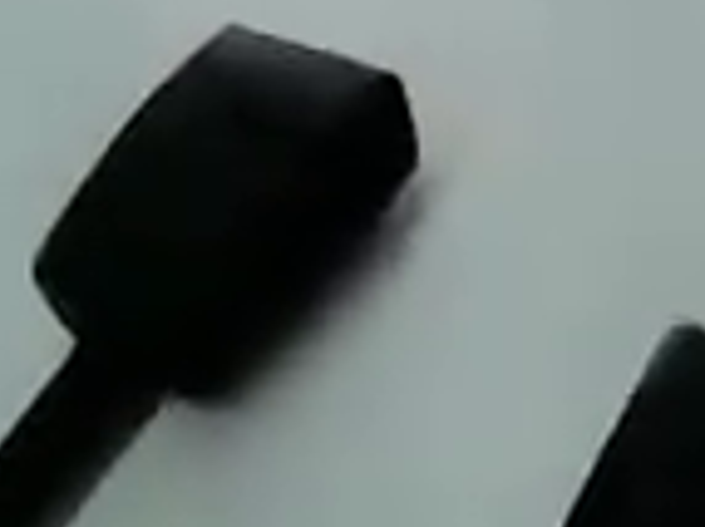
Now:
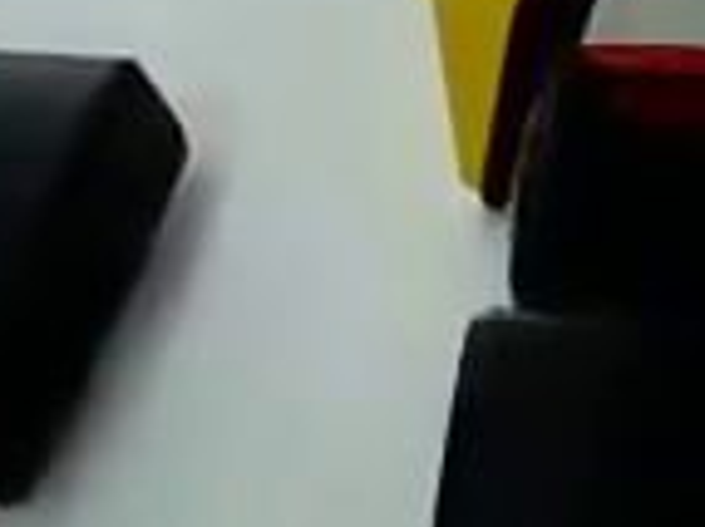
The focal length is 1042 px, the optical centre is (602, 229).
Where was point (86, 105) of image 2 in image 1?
[349, 99]
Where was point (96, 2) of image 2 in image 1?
[350, 21]
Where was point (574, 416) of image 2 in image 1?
out of view
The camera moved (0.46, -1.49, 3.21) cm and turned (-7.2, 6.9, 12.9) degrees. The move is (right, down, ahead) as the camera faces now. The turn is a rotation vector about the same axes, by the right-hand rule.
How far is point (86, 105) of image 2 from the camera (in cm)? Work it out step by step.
In image 1: (349, 99)
Lens distortion: too large to triangulate
Estimated depth ≈ 15.6 cm
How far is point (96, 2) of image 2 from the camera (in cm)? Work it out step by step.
In image 1: (350, 21)
Lens distortion: too large to triangulate
Estimated depth ≈ 20.7 cm
